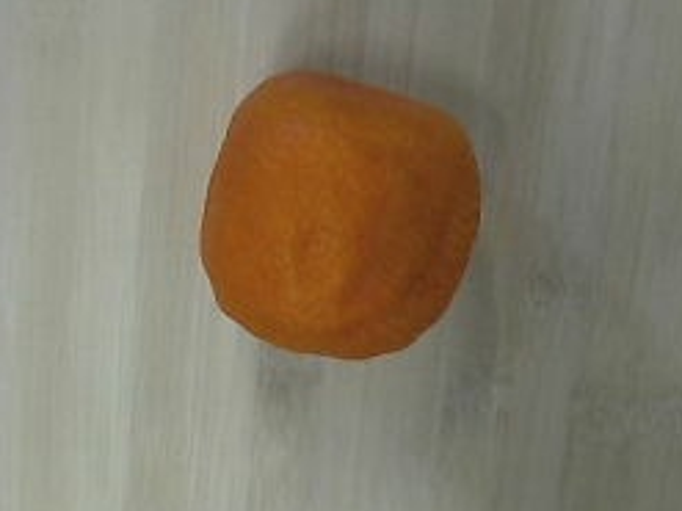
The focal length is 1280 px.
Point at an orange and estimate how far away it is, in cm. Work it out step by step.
Pixel: (341, 211)
Opposite edges: (302, 353), (375, 89)
Size in pixels = √((375 - 302)² + (353 - 89)²) = 274 px
Physical size ≈ 7.1 cm
Depth = focal length · physical size / size in pixels = 1280 · 7.1 / 274 = 33.2 cm
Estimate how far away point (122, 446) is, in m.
0.402
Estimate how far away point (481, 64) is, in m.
0.371
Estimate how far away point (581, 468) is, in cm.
40.2
